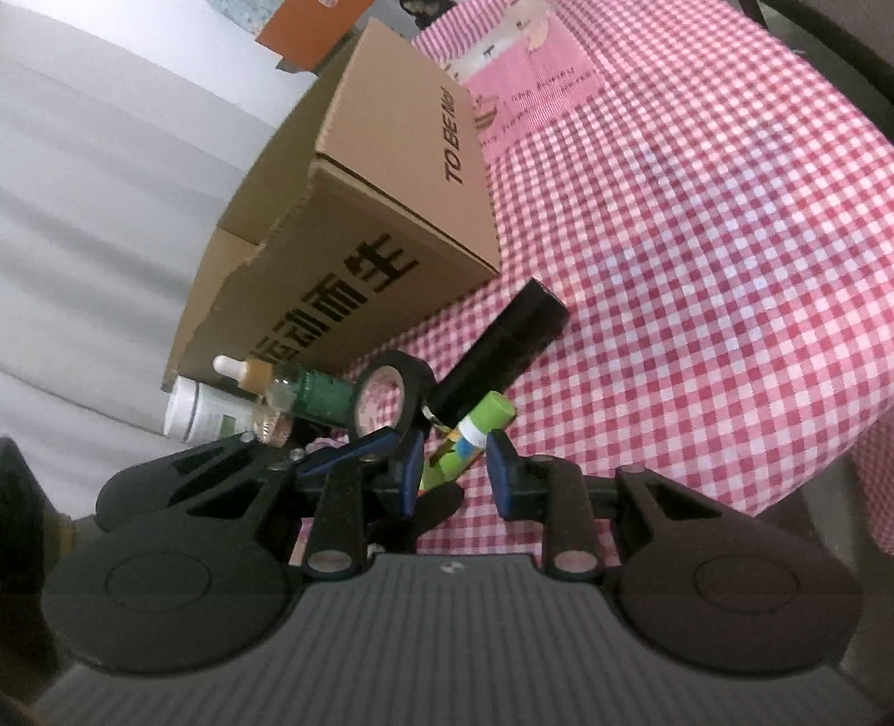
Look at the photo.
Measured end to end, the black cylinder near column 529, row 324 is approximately 0.076 metres.
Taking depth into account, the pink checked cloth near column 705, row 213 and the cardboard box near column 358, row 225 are 0.144 metres apart.
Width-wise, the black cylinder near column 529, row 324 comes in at 0.024 metres.
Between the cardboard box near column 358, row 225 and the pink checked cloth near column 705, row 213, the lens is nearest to the pink checked cloth.
